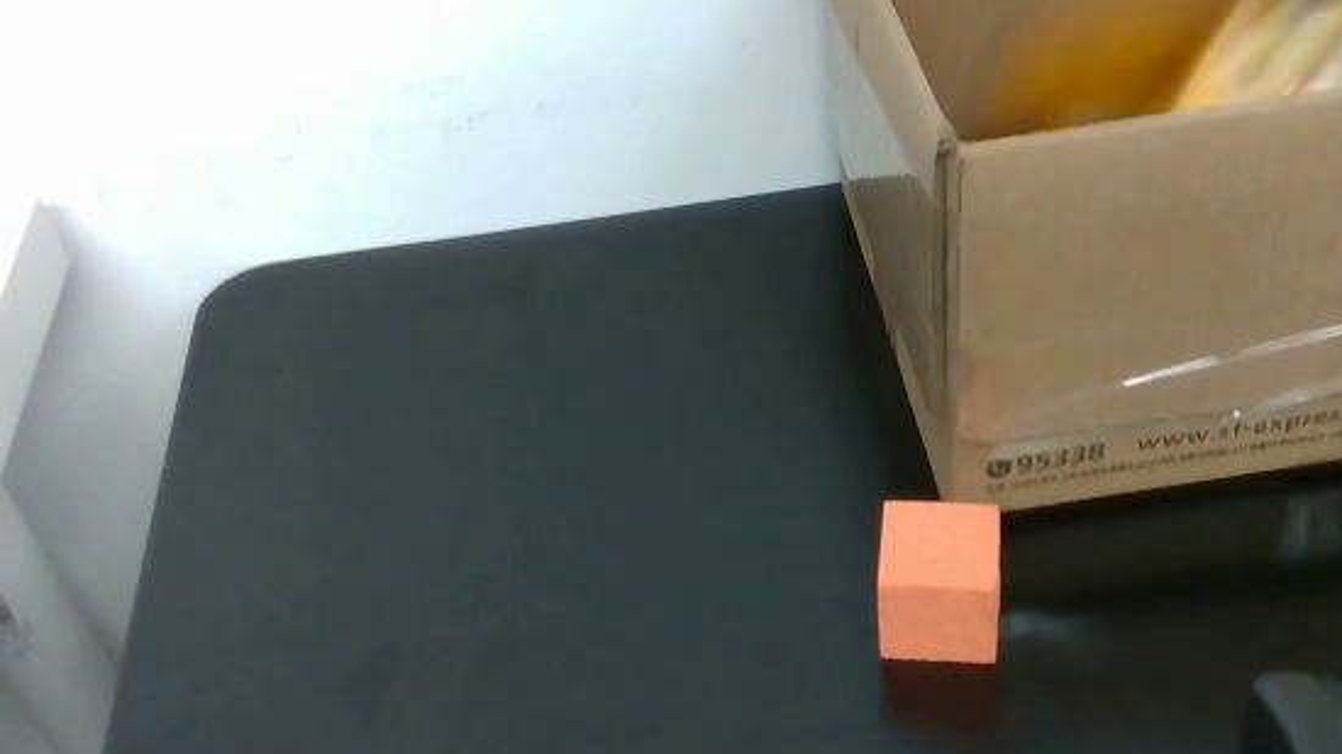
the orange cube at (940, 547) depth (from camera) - 45.5 cm
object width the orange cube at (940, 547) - 3.6 cm
